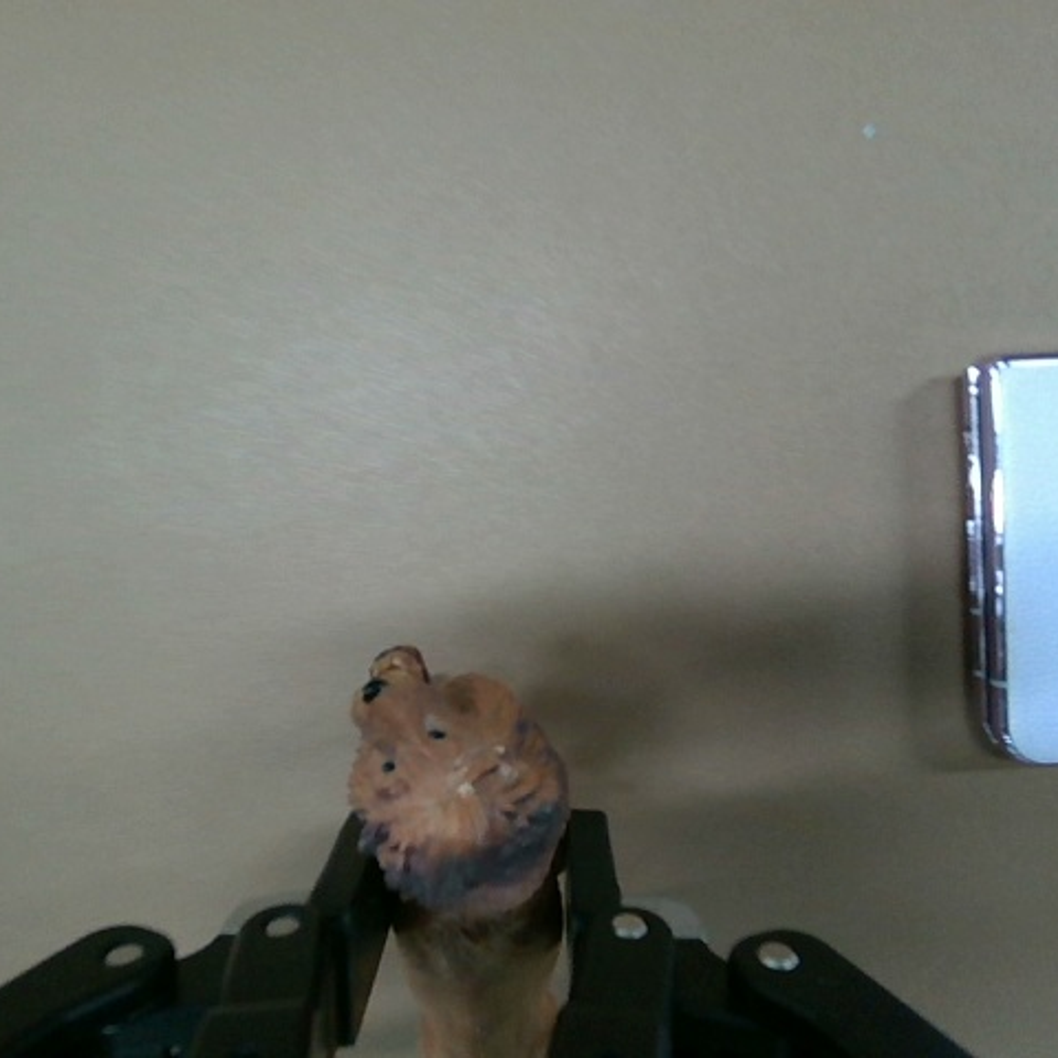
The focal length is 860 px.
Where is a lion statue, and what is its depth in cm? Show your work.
Location: (457, 812)
Endpoints: (366, 851), (556, 851)
Size in the image = 556 − 366 = 190 px
Real size ≈ 3.0 cm
Distance = focal length × real size ÷ size in the image = 860 × 3.0 ÷ 190 = 13.6 cm
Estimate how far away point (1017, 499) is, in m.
0.171
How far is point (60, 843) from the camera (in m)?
0.198
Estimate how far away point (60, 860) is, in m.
0.198
